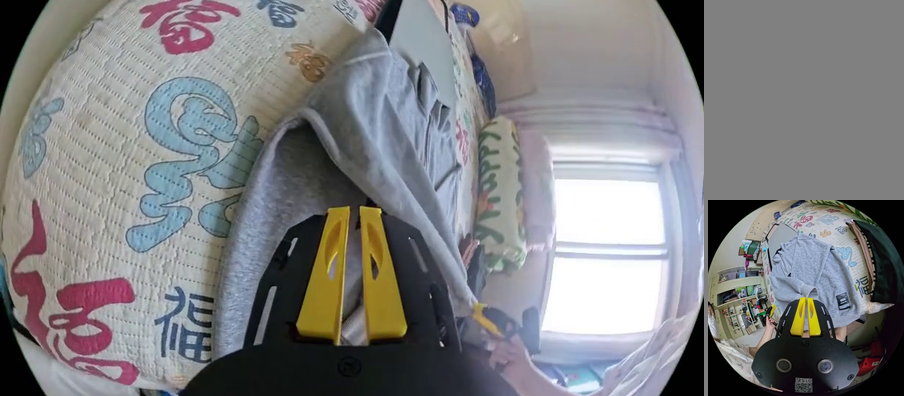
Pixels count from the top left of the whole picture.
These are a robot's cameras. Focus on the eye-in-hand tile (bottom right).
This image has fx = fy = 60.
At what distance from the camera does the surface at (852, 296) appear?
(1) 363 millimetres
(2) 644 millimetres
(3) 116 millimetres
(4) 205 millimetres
4
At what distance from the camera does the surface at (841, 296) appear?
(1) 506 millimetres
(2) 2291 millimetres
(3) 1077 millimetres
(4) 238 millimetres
4
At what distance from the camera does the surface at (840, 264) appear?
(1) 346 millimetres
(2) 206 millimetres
2
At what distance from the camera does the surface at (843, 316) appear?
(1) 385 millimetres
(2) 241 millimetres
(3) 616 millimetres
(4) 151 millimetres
2
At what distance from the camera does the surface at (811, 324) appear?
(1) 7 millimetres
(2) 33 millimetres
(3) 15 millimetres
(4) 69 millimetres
4
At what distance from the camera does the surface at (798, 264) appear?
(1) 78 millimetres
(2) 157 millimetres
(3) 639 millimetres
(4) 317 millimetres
4
